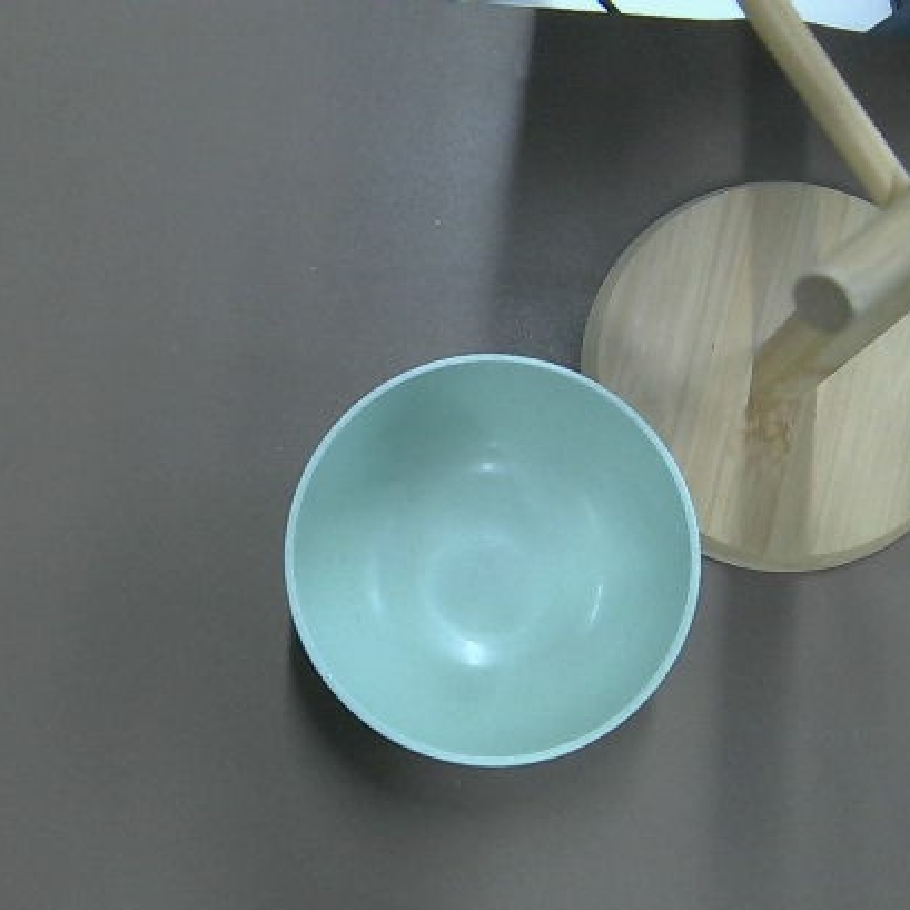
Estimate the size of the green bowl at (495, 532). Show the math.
Actual span ~ 13.2 cm
Opposite edges: (285, 559), (697, 559)
Span in the image = 697 - 285 = 412 px
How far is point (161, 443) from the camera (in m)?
0.396
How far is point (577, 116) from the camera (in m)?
0.410
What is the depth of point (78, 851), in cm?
37.6
